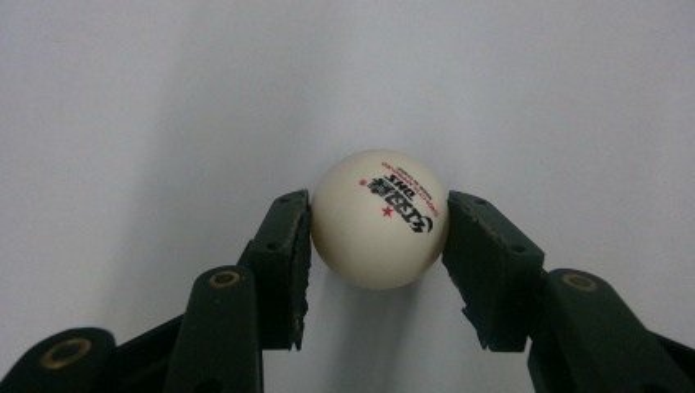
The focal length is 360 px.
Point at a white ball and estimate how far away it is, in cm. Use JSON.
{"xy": [379, 220], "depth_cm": 7.9}
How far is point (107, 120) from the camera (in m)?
0.16
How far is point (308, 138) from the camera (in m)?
0.15
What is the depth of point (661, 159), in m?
0.13
